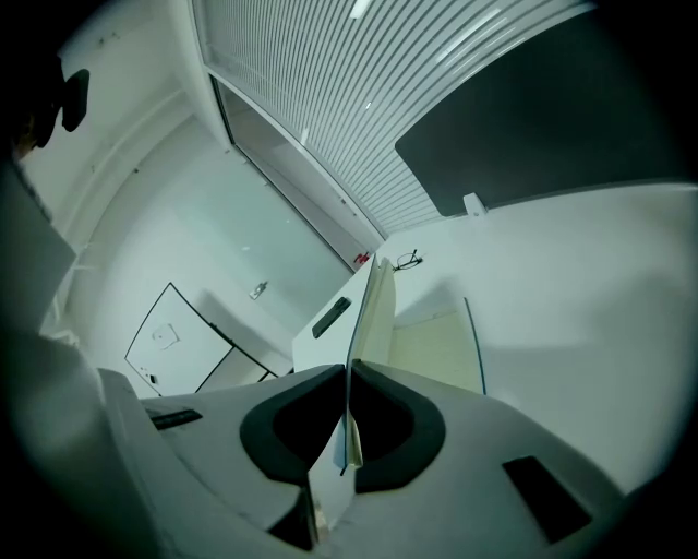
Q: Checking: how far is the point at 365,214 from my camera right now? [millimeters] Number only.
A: 735
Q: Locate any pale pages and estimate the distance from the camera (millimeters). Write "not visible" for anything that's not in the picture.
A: 436,341, 195 mm
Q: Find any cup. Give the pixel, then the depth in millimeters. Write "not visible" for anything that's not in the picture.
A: not visible
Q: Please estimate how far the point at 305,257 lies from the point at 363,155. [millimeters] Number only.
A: 1205
